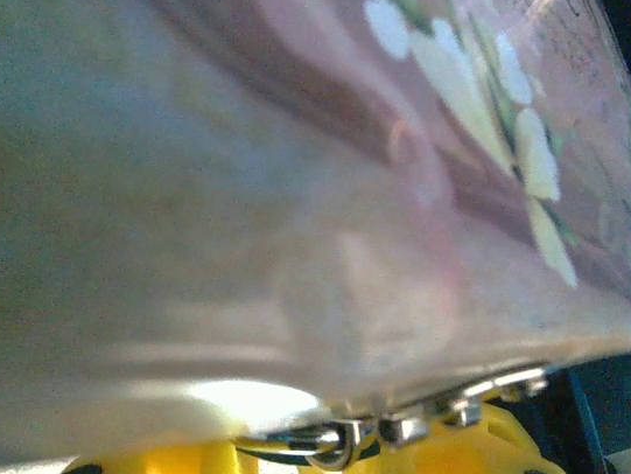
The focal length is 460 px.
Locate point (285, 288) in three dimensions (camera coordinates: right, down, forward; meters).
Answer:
(-0.003, 0.005, 0.043)

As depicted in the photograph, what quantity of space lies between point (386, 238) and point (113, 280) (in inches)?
1.08

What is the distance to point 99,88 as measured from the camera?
0.036 metres

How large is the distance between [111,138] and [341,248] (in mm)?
23

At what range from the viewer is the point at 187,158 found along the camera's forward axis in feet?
0.127

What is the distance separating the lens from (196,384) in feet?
0.131

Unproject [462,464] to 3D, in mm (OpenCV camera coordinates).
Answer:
(21, 33, 65)

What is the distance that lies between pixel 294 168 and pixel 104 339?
2.2 centimetres

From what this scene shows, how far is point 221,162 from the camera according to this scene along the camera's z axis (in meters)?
0.040

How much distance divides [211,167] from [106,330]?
0.016m

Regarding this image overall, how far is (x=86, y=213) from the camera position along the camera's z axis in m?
0.036

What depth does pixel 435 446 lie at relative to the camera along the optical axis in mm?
70

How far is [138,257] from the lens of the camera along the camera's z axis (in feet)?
0.123

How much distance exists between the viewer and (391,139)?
5.0cm

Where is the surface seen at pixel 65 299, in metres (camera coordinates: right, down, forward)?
(-0.020, 0.005, 0.035)

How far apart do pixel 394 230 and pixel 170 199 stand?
0.024 metres

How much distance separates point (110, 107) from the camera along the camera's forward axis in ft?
0.119
